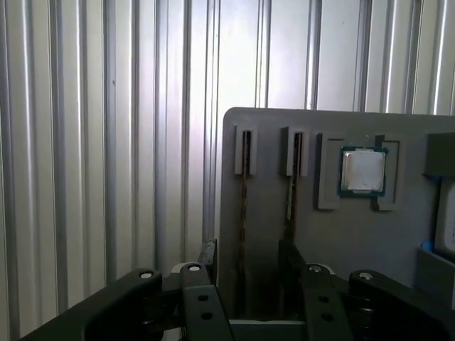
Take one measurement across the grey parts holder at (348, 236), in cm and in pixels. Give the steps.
Real span ≈ 17.0 cm
Edges: (220, 211), (433, 220)
Apparent span = √((433 − 220)² + (220 − 211)²) = 213 px
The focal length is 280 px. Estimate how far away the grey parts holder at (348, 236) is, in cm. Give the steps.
Distance = focal length × real span / apparent span = 280 × 17.0 / 213 = 22.3 cm
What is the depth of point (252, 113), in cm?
21.0
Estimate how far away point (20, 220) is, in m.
0.223
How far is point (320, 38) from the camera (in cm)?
21.5
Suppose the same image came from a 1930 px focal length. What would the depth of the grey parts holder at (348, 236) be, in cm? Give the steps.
Distance = focal length × real span / apparent span = 1930 × 17.0 / 213 = 154.0 cm
